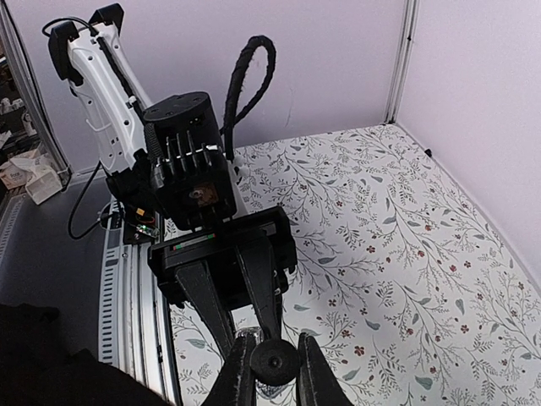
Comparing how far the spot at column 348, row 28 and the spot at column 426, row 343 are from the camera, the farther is the spot at column 348, row 28.
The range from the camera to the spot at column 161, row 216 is 57.8 cm.
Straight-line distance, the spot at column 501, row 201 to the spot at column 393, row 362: 45.7 cm.
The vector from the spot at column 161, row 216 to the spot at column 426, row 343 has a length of 55.9 cm.
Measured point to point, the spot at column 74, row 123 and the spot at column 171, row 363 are 62.3 cm apart.
